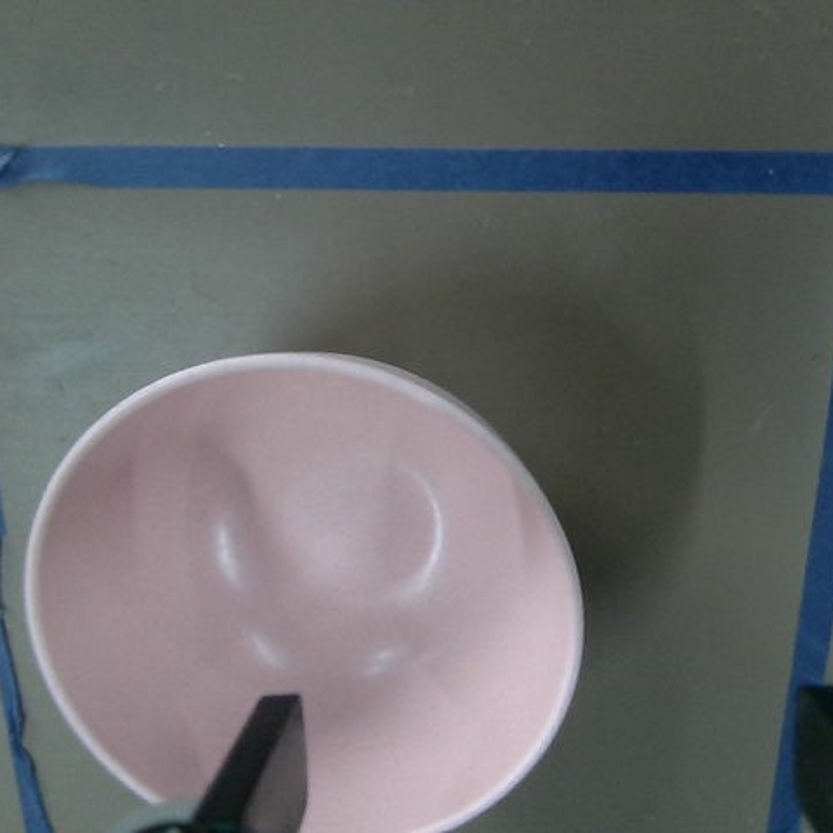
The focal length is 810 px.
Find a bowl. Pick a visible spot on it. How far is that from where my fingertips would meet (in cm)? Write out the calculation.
Where the fingertips would meet: pixel (544, 709), depth ~ 16.0 cm
Bowl: pixel (308, 573), depth ~ 22.5 cm
Ahead = object depth - fingertip depth = 22.5 - 16.0 = 6.5 cm
Right of the fingertips ~ -6.1 cm
Down from the fingertips ~ -1.5 cm
Total distance = sqrt(ahead**2 + right**2 + down**2) = sqrt(6.5**2 + (-6.1)**2 + (-1.5)**2) = 9.0 cm
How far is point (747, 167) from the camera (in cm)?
19.3
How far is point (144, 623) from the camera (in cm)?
20.1
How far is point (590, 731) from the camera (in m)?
0.240
